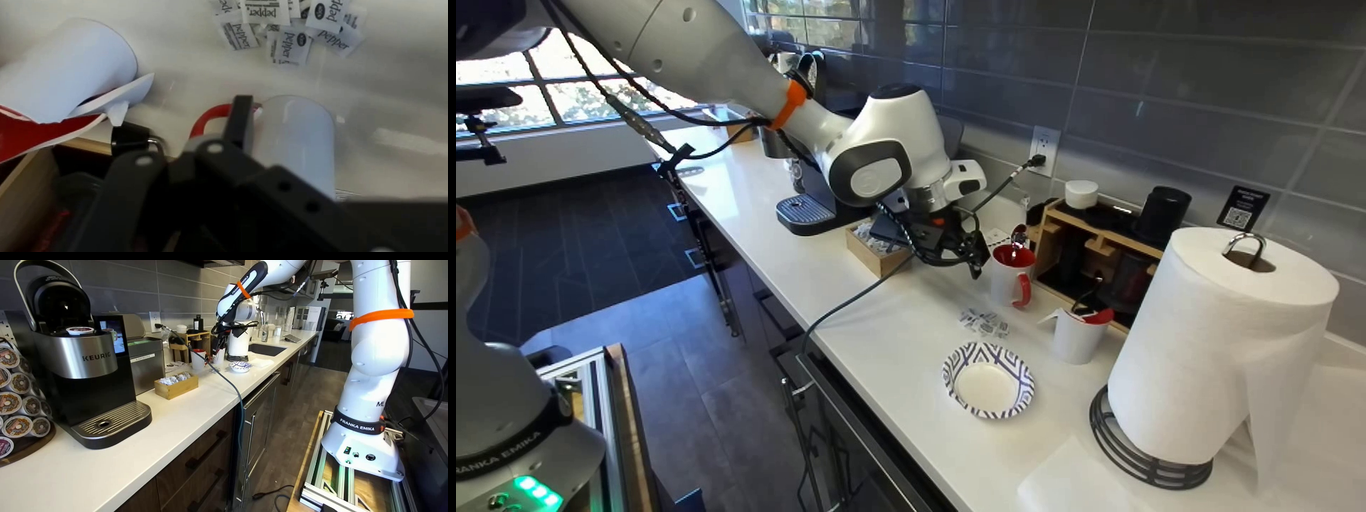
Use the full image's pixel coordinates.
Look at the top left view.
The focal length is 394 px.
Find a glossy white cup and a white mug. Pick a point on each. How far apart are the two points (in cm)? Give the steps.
Glossy white cup: at (60, 63), depth ≈ 27.9 cm
White mug: at (296, 137), depth ≈ 29.3 cm
Offset across the image ≈ 17.6 cm
Depth offset = 29.3 − 27.9 = 1.4 cm
Total distance = √(offset across the image² + depth offset²) = √(17.6² + 1.4²) = 17.7 cm
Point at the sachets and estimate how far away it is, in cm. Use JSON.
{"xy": [266, 8], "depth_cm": 28.1}
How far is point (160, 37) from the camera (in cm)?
32.1
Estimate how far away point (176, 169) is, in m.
0.113
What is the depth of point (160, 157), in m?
0.110
